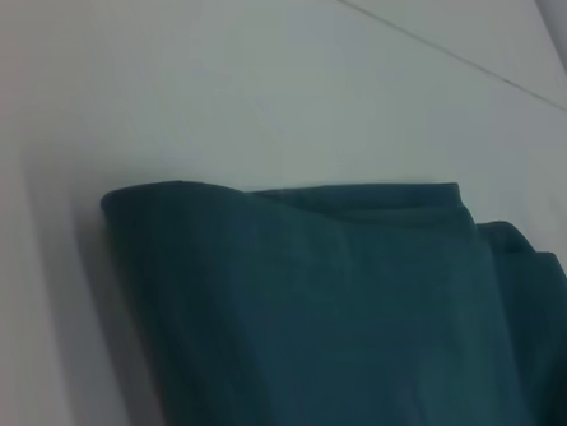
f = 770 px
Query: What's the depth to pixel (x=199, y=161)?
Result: 30.2 cm.
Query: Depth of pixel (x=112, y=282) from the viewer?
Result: 24.3 cm.
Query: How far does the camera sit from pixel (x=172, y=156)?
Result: 29.1 cm.
